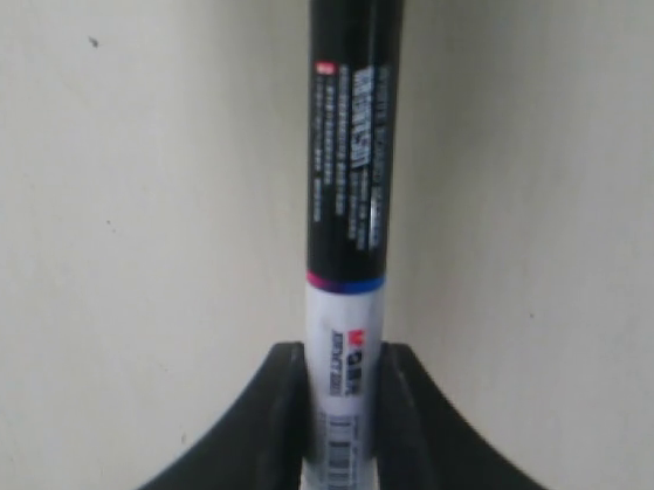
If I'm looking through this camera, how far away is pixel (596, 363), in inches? Roughly 5.2 in.
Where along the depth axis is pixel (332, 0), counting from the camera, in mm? Roughly 78 mm.
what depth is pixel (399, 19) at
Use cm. Roughly 8.2 cm.
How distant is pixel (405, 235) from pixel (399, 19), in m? Roughly 0.060 m.
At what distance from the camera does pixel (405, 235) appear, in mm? Roughly 133 mm.
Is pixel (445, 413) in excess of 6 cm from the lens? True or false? True.
